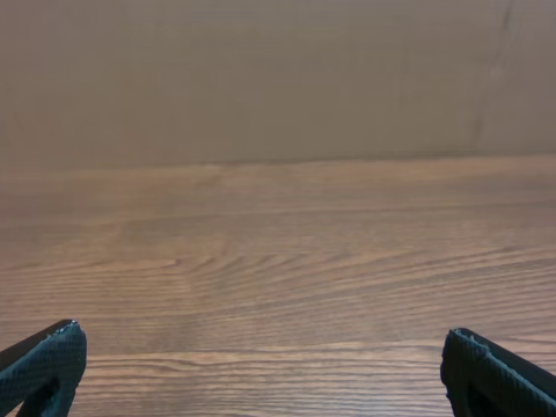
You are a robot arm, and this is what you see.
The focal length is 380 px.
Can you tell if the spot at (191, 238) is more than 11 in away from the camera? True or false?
True.

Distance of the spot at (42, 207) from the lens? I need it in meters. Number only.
0.494

